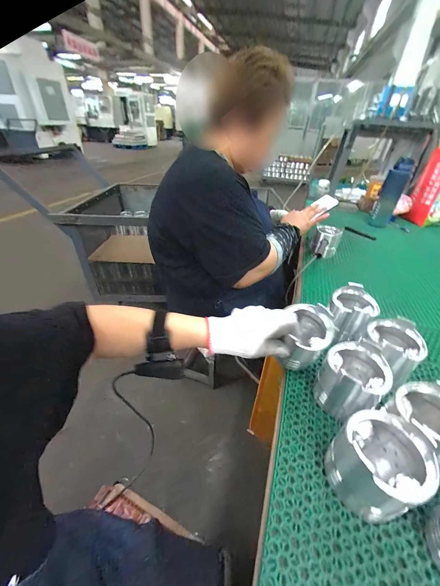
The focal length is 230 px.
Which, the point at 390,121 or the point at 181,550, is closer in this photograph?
the point at 181,550

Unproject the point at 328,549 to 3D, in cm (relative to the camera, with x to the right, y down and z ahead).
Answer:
(11.4, 27.0, 24.4)

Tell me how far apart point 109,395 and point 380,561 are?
978 millimetres

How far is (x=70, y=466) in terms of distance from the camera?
85.5cm

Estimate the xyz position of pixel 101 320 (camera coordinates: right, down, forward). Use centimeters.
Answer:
(-16.3, 3.8, 31.8)

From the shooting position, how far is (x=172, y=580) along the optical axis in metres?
0.346

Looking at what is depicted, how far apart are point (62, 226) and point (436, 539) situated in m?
1.348

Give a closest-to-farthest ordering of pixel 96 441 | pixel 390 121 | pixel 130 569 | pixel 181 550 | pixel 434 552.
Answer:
1. pixel 434 552
2. pixel 130 569
3. pixel 181 550
4. pixel 96 441
5. pixel 390 121

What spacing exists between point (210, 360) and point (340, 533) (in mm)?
736

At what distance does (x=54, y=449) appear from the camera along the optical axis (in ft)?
2.851

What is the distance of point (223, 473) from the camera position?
854mm

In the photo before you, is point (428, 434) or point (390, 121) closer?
point (428, 434)

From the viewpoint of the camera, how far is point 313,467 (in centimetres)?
30.2

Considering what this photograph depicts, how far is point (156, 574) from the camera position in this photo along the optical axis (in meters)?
0.342

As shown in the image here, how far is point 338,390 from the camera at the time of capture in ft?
1.126

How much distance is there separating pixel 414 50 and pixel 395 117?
0.798ft

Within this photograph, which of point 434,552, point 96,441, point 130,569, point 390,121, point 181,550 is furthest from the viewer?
point 390,121

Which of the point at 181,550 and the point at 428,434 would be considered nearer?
the point at 428,434

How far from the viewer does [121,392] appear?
99.2 centimetres

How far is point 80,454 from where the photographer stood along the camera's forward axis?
0.881m

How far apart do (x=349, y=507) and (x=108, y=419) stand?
950 mm

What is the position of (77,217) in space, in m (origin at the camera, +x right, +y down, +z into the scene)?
(-0.608, -0.323, 0.990)

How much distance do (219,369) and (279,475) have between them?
0.902 m
